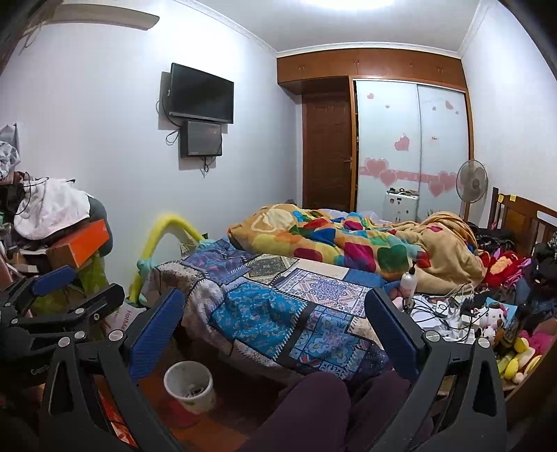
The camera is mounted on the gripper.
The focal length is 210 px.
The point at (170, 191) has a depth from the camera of 1.4 m.
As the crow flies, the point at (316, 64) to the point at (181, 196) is 2.3 m.
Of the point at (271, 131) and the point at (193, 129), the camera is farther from the point at (271, 131).
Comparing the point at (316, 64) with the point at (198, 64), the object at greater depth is the point at (316, 64).
